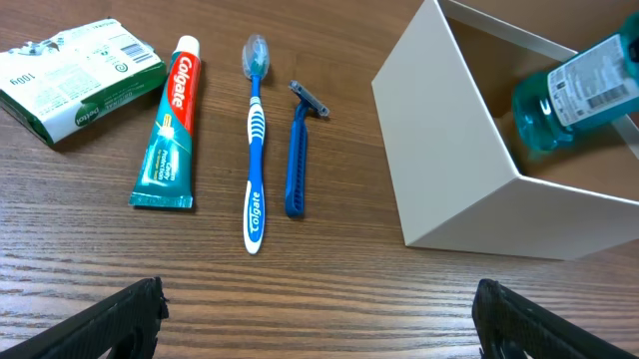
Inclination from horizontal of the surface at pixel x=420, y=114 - 89 degrees
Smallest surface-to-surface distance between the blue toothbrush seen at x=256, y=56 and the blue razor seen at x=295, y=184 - 14 mm
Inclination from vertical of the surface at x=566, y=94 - 4 degrees
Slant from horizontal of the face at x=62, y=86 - 5 degrees
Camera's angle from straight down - 39 degrees
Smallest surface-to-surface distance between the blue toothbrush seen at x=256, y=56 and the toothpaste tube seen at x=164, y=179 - 31 mm
